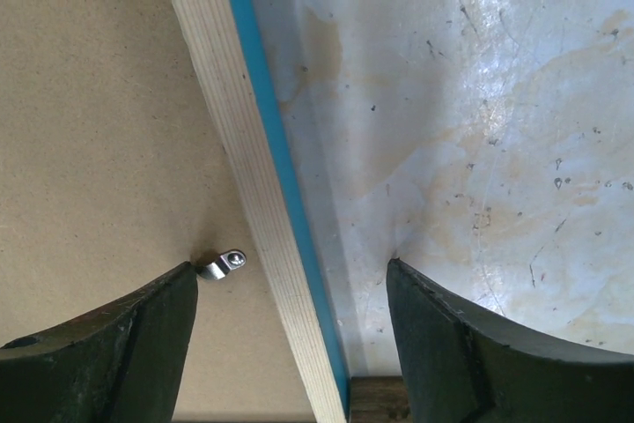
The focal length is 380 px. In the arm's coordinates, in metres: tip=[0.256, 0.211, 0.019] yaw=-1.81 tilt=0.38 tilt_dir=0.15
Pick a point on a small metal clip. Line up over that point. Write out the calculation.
Small metal clip: pixel (231, 260)
Where the gripper would land: (292, 266)
Offset right in the image ≈ -0.025 m
Offset up in the image ≈ 0.001 m
Image right, in the arm's axes = (cos(yaw), sin(yaw)) = (cos(-1.81), sin(-1.81)) = (-0.237, -0.972)
Image up, in the arm's axes = (-sin(yaw), cos(yaw)) = (0.972, -0.237)
Move = offset right * image right + offset up * image up = -0.025 * (-0.237, -0.972) + 0.001 * (0.972, -0.237) = (0.007, 0.024) m
New position = tip + move = (0.256, 0.211) + (0.007, 0.024) = (0.263, 0.235) m
Distance to move = sqrt(0.007^2 + 0.024^2) = 0.025 m
Lined up to begin with (within 0.02 m)? 0.025 >= 0.02, so no
